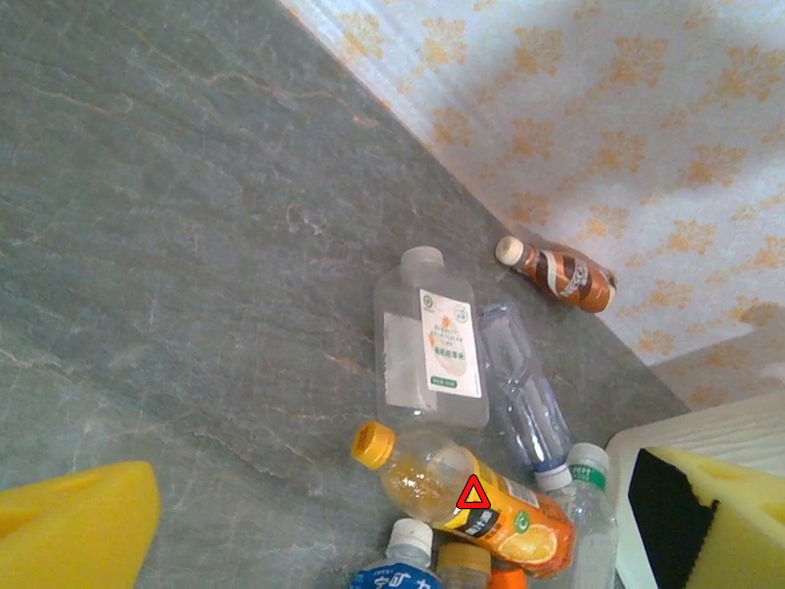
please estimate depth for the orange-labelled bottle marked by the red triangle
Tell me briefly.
Roughly 0.345 meters from the viewpoint.
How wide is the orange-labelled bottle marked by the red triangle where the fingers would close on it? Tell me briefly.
Close to 0.056 meters.
